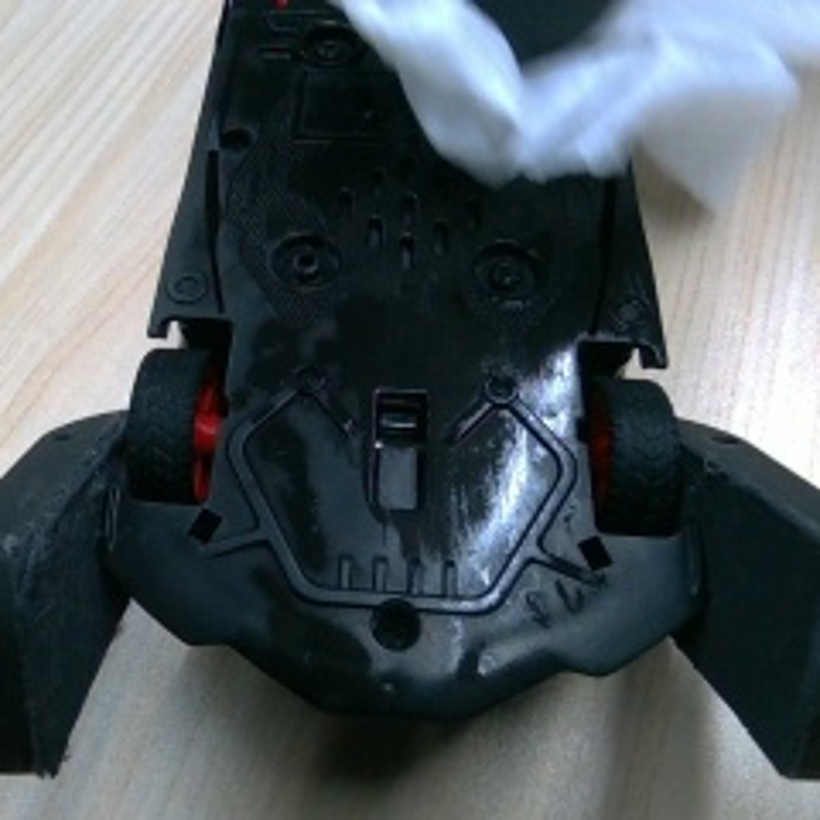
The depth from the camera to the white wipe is 10 centimetres.
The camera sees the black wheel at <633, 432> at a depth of 8 centimetres.
